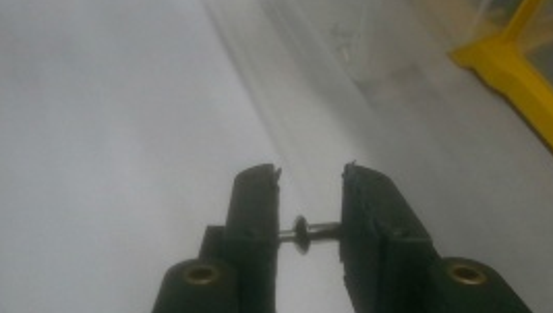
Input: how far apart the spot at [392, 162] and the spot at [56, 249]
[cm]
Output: 16.8 centimeters.
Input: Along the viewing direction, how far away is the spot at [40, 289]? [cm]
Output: 19.2 centimeters.
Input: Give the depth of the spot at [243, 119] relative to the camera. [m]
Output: 0.245 meters.
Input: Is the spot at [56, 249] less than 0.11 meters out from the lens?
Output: No.
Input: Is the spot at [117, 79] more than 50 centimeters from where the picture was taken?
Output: No.
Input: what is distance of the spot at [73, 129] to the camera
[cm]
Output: 23.7 centimeters.
